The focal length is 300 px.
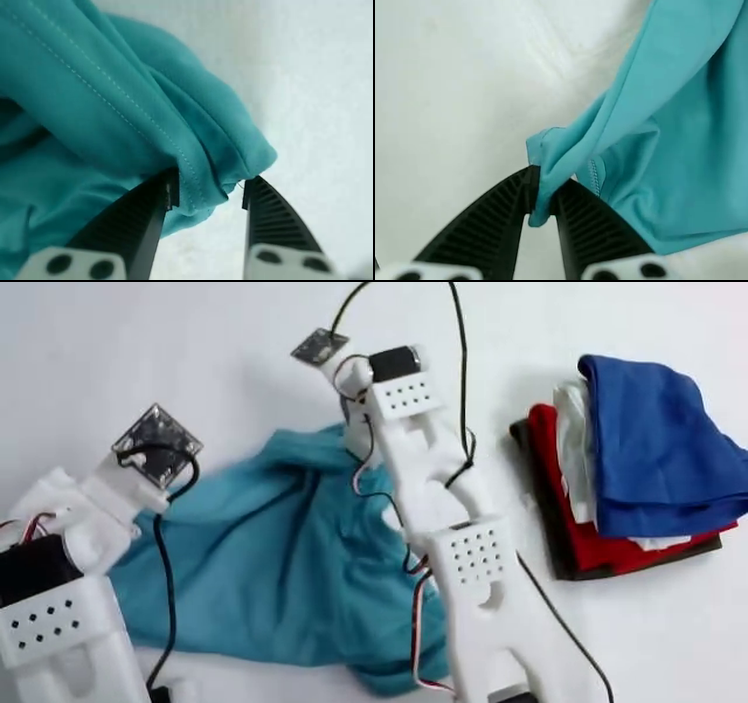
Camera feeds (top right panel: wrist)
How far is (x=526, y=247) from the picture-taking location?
29.3 cm

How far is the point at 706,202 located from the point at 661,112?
63 mm

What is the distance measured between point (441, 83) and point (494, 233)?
27.5 cm

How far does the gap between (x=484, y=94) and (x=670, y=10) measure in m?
0.19

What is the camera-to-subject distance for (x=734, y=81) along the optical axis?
174 mm

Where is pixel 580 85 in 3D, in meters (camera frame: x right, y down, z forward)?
(0.015, -0.044, 0.243)

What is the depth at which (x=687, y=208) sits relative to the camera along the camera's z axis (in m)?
0.20

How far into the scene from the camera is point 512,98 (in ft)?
0.92

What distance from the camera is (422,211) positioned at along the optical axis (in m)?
0.37

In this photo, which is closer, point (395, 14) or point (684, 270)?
point (684, 270)

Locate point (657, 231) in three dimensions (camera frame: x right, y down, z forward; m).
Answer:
(0.066, 0.063, 0.209)

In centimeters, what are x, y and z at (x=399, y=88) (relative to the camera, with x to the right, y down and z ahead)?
(-19.8, -6.2, 36.4)

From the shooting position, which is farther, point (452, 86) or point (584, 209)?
point (452, 86)

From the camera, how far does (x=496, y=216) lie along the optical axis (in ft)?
0.32

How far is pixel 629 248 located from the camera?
3.37 inches

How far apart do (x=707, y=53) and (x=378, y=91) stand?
1.279 feet

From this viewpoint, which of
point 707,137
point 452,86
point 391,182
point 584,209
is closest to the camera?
point 584,209

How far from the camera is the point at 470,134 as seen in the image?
1.028 ft

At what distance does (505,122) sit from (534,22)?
0.313 feet

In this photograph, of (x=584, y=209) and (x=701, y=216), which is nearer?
(x=584, y=209)

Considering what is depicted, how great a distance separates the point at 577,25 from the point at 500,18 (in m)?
0.08

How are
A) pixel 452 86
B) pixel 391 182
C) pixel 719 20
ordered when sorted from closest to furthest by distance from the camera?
pixel 719 20 → pixel 452 86 → pixel 391 182

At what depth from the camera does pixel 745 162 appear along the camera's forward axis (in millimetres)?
175
